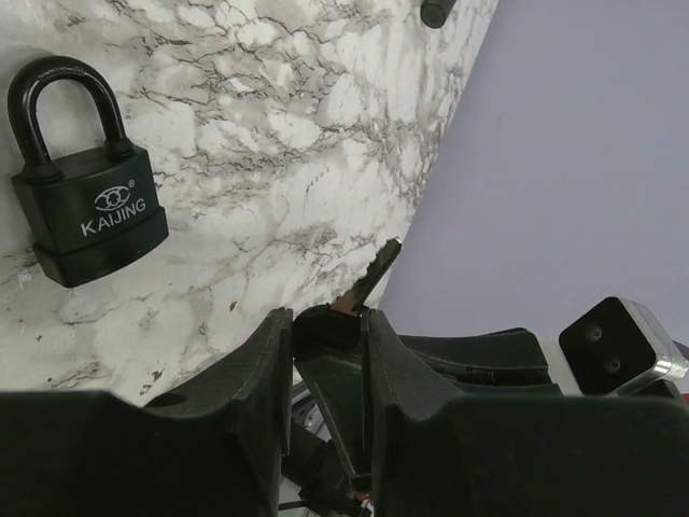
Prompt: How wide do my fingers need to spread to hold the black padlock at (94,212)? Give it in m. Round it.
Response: 0.05 meters

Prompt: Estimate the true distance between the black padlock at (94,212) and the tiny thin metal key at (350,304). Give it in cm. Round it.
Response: 12 centimeters

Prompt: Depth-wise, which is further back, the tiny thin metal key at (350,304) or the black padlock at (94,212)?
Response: the black padlock

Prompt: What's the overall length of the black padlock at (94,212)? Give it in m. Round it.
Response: 0.09 meters

